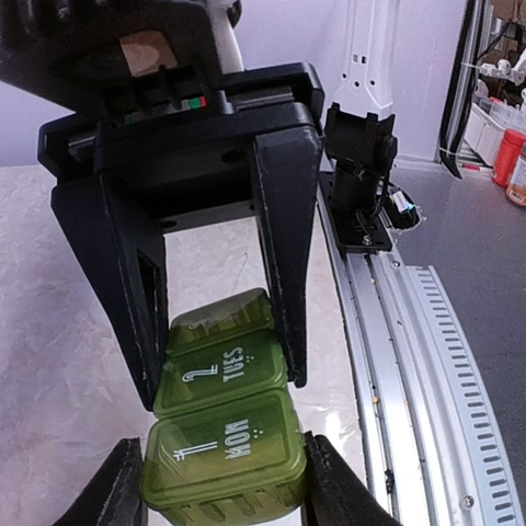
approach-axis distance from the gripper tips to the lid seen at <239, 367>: 22 millimeters
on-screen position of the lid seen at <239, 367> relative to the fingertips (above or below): above
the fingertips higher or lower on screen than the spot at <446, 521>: higher
